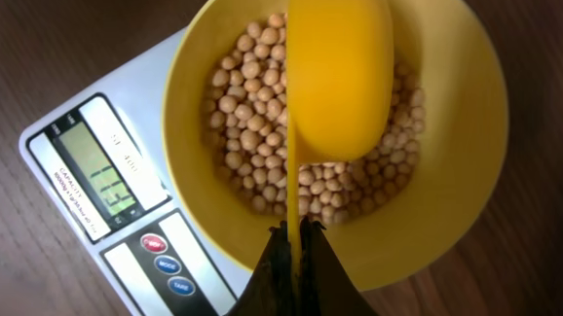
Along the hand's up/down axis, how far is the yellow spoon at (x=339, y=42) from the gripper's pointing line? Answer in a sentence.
The end-effector-frame vertical offset from the gripper line to the yellow spoon at (x=339, y=42) comes out to 5.8 cm up.

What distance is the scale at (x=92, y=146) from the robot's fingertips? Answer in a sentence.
Distance from the claw tips to the scale at (x=92, y=146) is estimated at 13.1 cm.

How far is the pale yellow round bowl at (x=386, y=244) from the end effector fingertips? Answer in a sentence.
The distance separating the pale yellow round bowl at (x=386, y=244) from the fingertips is 5.4 cm.

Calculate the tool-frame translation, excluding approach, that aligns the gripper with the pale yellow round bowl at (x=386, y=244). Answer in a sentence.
Aligning the claw with the pale yellow round bowl at (x=386, y=244) in gripper coordinates takes 4.1 cm right and 2.2 cm down.

